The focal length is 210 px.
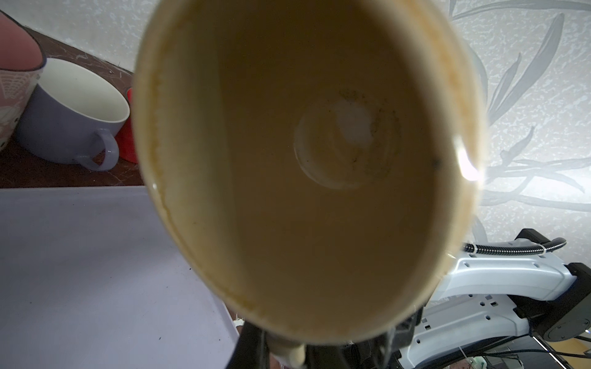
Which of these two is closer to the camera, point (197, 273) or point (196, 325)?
point (197, 273)

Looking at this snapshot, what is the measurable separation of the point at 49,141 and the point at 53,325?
18.3 centimetres

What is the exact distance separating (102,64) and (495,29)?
0.960 m

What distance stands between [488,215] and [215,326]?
724mm

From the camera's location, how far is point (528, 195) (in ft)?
1.802

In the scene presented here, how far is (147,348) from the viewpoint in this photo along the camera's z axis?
0.224 metres

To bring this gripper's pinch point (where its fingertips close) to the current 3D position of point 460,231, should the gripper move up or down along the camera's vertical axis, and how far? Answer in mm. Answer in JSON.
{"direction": "up", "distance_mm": 40}

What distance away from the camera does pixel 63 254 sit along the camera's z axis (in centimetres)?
21.4

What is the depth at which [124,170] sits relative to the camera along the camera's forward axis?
0.325m

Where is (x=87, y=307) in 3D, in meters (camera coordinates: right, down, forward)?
(-0.206, 0.116, 0.207)

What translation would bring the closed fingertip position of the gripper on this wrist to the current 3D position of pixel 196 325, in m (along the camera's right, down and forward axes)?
(-0.129, 0.126, 0.181)

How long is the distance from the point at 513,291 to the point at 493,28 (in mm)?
656

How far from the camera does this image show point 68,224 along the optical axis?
23.1cm

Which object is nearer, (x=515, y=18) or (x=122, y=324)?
(x=122, y=324)

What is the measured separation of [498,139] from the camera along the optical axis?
22.34 inches

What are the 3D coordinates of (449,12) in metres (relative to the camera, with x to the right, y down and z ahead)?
(0.448, -0.462, 0.597)

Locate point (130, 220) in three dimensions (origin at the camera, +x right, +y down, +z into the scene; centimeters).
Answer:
(-22.6, 4.7, 28.6)

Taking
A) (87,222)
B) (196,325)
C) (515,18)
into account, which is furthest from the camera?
(515,18)

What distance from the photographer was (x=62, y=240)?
220 mm

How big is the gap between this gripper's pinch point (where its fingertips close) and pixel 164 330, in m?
0.242

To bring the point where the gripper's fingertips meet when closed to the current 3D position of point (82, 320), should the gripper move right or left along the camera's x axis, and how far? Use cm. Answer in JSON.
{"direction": "left", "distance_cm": 20.3}

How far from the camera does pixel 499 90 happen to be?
1.849ft

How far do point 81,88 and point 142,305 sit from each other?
0.269 m

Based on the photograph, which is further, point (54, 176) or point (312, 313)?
point (54, 176)

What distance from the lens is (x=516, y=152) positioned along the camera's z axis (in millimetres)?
556

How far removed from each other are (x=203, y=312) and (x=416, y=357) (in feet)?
1.152

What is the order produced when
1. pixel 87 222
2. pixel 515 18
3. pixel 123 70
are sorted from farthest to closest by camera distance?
pixel 515 18
pixel 123 70
pixel 87 222
